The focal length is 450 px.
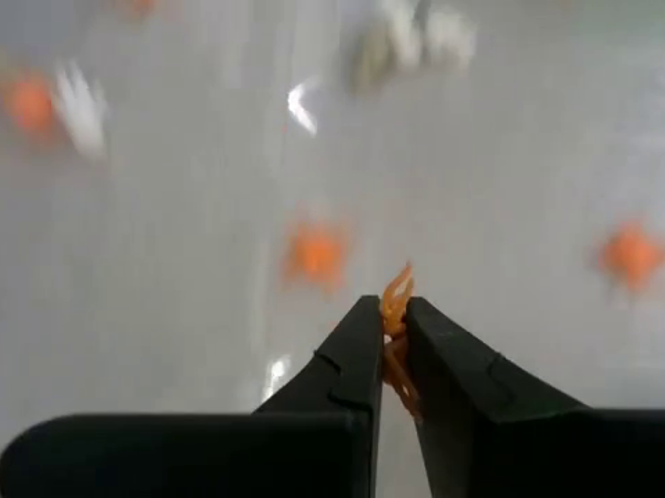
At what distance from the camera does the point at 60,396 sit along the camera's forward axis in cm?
15.7

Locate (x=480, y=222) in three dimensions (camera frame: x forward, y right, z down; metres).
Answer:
(0.177, 0.059, -0.011)

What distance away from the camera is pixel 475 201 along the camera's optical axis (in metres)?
0.181

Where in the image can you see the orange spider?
[401,288]

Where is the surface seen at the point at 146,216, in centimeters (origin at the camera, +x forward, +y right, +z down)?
(18.0, -7.2, -1.3)

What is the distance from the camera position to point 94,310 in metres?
0.167

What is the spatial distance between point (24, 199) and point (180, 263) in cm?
7.0

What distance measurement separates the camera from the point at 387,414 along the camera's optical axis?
152mm

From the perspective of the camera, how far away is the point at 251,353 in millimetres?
161

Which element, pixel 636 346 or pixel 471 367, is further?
pixel 636 346

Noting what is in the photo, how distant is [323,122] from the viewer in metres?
0.195

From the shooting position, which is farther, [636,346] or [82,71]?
[82,71]

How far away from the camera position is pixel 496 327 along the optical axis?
0.162 metres

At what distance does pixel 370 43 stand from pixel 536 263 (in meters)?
0.125

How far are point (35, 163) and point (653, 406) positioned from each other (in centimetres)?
25.3

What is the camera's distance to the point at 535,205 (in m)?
0.179

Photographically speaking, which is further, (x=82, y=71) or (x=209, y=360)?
(x=82, y=71)
